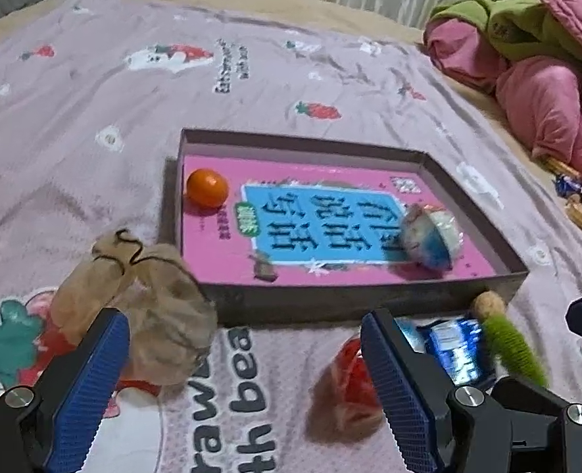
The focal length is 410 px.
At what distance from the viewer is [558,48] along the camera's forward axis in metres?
0.739

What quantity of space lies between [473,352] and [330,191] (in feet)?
0.729

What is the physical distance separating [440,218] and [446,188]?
0.148 m

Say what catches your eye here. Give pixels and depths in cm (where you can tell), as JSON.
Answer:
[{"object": "beige mesh pouch", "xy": [150, 316]}, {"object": "green fuzzy ring", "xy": [514, 345]}, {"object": "shallow dark tray", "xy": [354, 306], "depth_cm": 28.5}, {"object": "wrapped ball", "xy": [431, 237], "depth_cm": 32.1}]

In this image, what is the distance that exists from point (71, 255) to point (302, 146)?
0.277 metres

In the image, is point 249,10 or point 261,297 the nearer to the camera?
point 261,297

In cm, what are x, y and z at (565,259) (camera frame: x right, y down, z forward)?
(35.0, 3.5, 43.0)

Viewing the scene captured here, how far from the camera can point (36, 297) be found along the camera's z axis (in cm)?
22.5

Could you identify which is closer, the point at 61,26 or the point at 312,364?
the point at 312,364

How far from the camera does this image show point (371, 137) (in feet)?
1.859

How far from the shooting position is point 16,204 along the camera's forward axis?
0.287 m

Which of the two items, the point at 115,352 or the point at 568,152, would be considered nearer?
the point at 115,352

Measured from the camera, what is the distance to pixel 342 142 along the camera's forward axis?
461 mm

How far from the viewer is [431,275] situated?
0.342 m

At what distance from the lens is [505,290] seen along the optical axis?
330 mm

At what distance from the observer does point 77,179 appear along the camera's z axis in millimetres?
333

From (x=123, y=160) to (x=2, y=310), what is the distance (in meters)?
0.208

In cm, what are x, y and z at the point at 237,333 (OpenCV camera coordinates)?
(-3.4, 6.4, 25.9)
